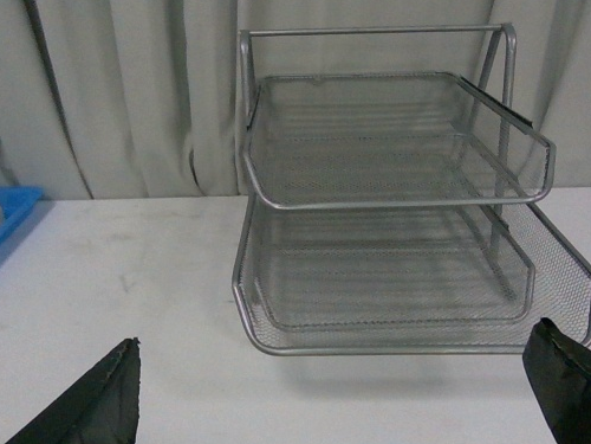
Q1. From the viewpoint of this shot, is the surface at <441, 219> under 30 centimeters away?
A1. no

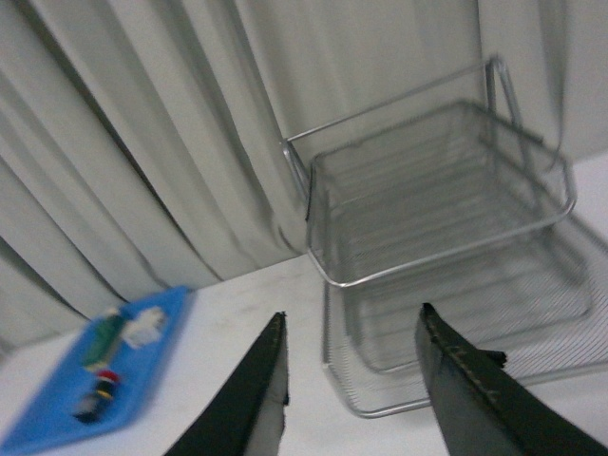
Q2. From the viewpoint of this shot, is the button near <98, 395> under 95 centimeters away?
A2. yes

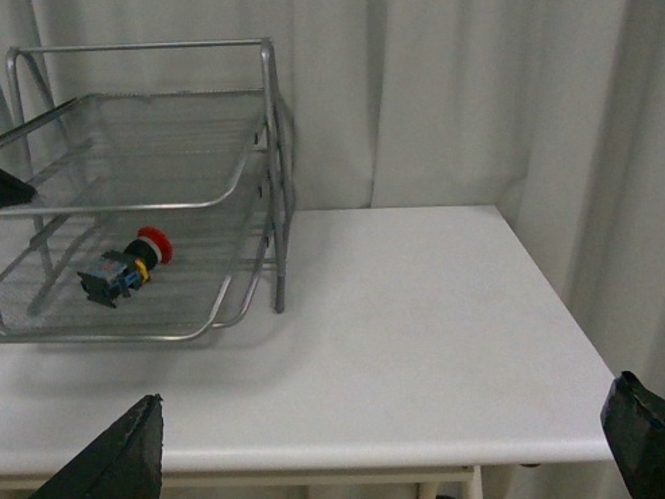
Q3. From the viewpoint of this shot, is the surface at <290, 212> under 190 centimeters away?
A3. yes

